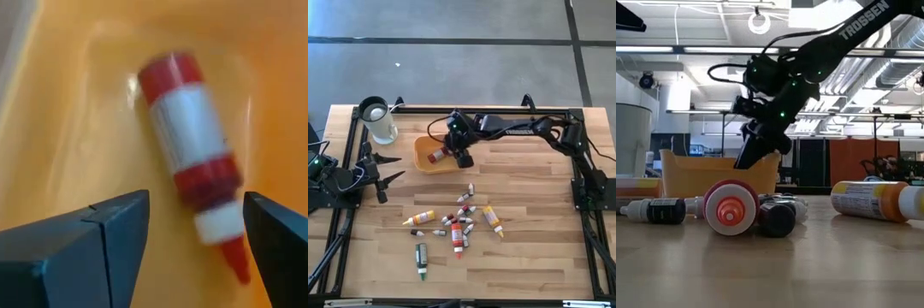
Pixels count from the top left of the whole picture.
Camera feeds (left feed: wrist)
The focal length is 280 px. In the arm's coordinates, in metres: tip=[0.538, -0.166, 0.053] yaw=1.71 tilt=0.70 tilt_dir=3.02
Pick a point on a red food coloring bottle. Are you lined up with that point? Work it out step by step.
Red food coloring bottle: at (190, 150)
Where the gripper would land if lowered straight down: (173, 214)
Error right in the image: about 0.001 m
Error up in the image: about 0.026 m
Image right, in the arm's axes = (cos(yaw), sin(yaw)) = (cos(1.71), sin(1.71)) = (-0.139, 0.990)
Image up, in the arm's axes = (-sin(yaw), cos(yaw)) = (-0.990, -0.139)
Move = error right * image right + error up * image up = 0.001 * (-0.139, 0.990) + 0.026 * (-0.990, -0.139) = (-0.026, -0.003) m
New position = tip + move = (0.538, -0.166) + (-0.026, -0.003) = (0.512, -0.169) m
Length of the move = sqrt((-0.026)^2 + (-0.003)^2) = 0.026 m
Lined up (within 0.02 m)? 0.026 >= 0.02, so no
